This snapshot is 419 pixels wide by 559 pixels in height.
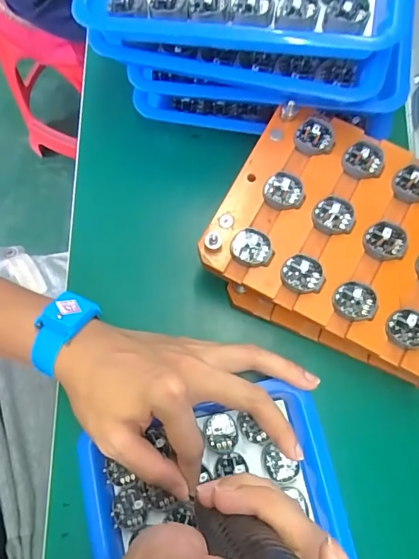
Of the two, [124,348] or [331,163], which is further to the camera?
[331,163]

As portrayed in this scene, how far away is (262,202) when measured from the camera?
1.032 ft

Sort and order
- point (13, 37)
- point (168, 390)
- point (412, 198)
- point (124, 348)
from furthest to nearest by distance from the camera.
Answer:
point (13, 37) > point (412, 198) > point (124, 348) > point (168, 390)

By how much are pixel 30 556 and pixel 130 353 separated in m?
0.275

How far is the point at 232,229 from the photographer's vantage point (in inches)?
12.18

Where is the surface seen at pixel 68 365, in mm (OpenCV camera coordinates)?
(-96, 60, 275)

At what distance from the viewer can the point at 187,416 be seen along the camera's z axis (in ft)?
0.840

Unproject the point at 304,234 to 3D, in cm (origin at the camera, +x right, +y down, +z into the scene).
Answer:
(6.7, -2.9, 31.0)

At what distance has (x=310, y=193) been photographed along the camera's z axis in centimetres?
31.7

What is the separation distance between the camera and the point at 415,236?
310mm

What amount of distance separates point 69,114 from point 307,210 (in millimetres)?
1343

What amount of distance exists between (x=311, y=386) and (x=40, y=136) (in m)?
1.088

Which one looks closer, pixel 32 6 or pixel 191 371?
pixel 191 371

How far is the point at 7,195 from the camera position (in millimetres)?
1208

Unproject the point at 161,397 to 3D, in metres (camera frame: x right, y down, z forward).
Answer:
(-0.030, 0.073, 0.250)

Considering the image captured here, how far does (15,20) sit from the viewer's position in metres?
0.833

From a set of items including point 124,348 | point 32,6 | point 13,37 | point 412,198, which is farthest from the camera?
point 13,37

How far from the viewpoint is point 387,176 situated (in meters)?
0.324

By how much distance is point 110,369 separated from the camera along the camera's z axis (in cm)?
26.7

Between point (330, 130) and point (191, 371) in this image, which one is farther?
point (330, 130)

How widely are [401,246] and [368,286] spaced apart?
0.039 meters

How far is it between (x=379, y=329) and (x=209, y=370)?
4.67 inches

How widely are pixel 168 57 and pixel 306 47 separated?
0.323 feet
